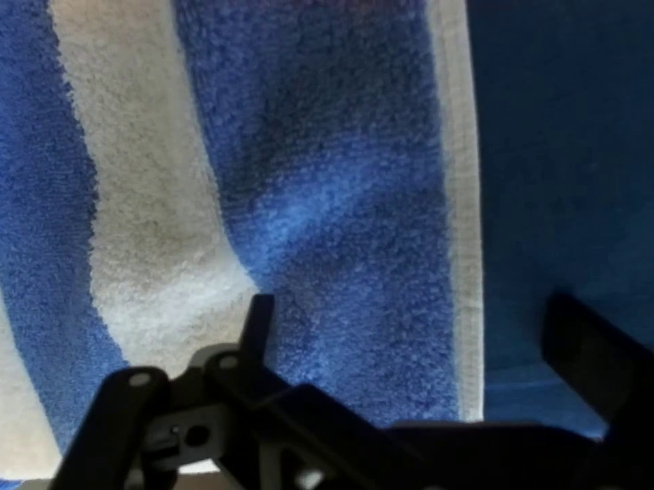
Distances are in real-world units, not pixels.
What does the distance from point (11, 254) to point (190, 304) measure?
90mm

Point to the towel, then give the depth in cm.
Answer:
[355,272], 16.3 cm

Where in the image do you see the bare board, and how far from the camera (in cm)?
(615, 171), 13.2 cm

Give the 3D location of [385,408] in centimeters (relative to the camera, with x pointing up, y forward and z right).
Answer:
(-6.0, 18.3, 2.1)

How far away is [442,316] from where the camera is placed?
164 mm

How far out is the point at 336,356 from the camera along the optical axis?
7.03 inches

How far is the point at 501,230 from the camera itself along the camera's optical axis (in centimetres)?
14.8

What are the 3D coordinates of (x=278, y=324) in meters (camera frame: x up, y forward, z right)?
(-0.028, 0.177, -0.017)

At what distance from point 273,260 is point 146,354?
0.078 m

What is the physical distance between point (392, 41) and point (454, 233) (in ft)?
0.188

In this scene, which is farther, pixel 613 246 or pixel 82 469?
pixel 613 246

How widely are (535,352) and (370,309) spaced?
2.13 inches

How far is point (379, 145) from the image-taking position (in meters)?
0.143

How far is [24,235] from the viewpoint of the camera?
8.05 inches

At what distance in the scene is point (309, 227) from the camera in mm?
159

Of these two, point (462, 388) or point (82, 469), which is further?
point (462, 388)

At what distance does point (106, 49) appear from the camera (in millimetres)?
157

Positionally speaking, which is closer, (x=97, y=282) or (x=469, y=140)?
(x=469, y=140)

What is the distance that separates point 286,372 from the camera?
0.185 m
